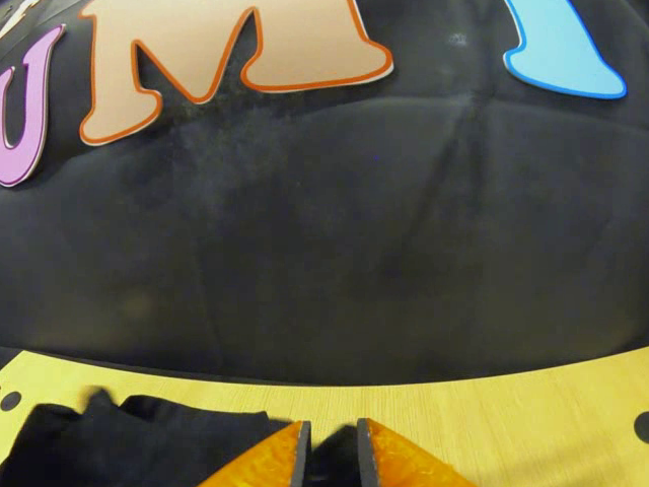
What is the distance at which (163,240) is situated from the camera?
0.366 m

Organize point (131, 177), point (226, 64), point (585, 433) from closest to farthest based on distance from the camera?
point (585, 433) < point (226, 64) < point (131, 177)

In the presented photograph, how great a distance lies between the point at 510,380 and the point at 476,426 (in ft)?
0.278

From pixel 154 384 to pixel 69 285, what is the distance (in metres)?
0.232

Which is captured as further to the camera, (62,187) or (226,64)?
(62,187)

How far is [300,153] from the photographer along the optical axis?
0.325m

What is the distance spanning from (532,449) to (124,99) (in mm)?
585

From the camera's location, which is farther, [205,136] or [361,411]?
[205,136]

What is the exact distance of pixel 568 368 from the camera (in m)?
0.285

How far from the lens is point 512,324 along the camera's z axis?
34.2cm

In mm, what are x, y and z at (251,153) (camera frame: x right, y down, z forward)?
(-72, -107, 328)

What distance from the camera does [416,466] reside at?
0.275 ft

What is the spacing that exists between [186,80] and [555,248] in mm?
449

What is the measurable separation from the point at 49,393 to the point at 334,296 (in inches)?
17.21

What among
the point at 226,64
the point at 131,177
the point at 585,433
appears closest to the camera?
the point at 585,433

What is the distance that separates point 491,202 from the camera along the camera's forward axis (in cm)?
31.4

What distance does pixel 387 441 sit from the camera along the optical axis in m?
0.104

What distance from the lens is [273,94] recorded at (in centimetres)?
30.8

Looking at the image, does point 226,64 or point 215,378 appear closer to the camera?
point 226,64

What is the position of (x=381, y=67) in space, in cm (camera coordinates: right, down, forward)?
(5.5, -20.4, 29.0)

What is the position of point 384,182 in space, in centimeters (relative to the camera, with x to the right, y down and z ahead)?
(5.9, -7.1, 32.5)

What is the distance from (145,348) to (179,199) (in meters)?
0.258

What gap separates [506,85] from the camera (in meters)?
0.278
